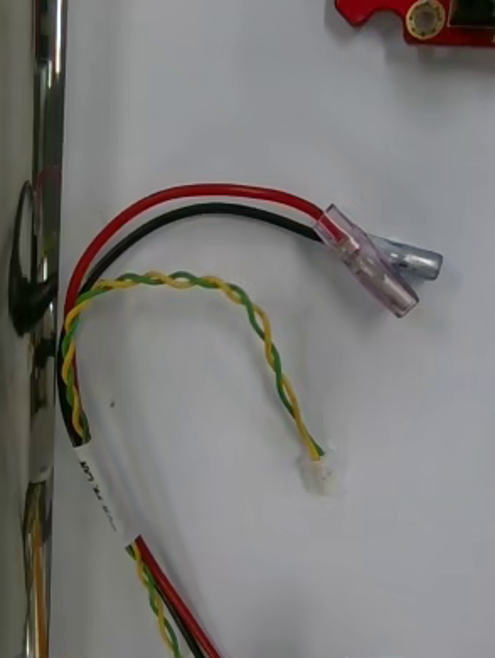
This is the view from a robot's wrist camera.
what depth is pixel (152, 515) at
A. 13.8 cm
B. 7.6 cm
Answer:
A
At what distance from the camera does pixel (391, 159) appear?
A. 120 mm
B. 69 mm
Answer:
A
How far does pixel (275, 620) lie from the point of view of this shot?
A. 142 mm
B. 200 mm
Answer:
A
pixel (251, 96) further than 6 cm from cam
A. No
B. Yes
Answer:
B
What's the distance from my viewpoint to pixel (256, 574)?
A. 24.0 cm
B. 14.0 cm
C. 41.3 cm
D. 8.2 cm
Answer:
B
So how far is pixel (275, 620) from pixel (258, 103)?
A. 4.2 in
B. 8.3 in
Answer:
A
